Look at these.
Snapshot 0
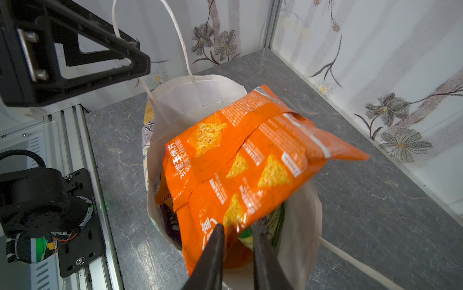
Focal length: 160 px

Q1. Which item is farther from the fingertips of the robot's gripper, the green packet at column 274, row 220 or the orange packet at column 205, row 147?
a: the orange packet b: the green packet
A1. b

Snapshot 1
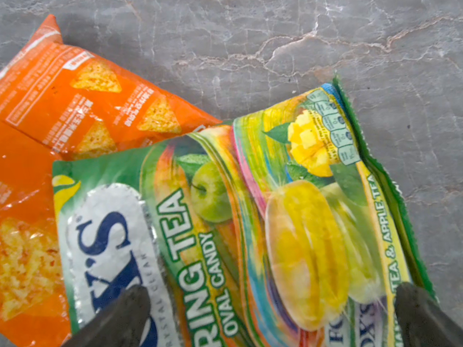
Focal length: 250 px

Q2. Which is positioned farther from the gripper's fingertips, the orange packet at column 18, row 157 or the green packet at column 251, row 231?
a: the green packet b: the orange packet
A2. b

